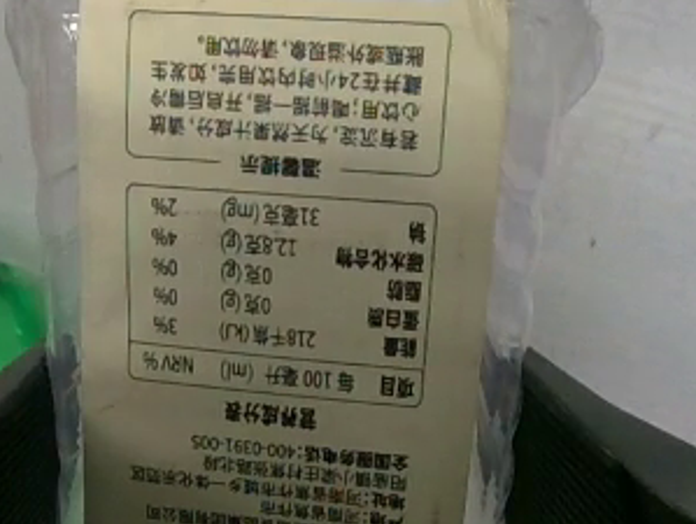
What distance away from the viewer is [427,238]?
0.108 metres

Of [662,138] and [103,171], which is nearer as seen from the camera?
[103,171]

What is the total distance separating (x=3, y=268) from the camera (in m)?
0.256

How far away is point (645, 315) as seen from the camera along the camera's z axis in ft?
0.779

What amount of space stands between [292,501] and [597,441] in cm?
3.9

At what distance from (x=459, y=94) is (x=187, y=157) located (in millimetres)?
32

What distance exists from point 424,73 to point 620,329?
6.03 inches

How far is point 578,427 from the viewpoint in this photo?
104 mm

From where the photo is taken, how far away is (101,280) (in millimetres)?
112

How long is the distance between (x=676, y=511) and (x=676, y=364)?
16.7 cm

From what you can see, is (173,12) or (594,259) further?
(594,259)

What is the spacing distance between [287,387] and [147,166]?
0.105 ft

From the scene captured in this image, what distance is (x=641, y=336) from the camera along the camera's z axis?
238 millimetres

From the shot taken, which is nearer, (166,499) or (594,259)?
(166,499)

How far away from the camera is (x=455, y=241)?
10.7 centimetres

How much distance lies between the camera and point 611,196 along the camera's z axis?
23.6 cm

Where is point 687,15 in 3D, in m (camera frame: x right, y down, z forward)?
(0.084, -0.061, 0.230)

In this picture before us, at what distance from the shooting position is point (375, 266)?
0.357 feet

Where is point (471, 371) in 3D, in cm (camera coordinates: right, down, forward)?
(1.5, 1.3, 11.1)

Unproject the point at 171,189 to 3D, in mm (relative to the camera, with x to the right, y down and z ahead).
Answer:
(-21, -9, 109)

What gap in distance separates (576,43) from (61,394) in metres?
0.164
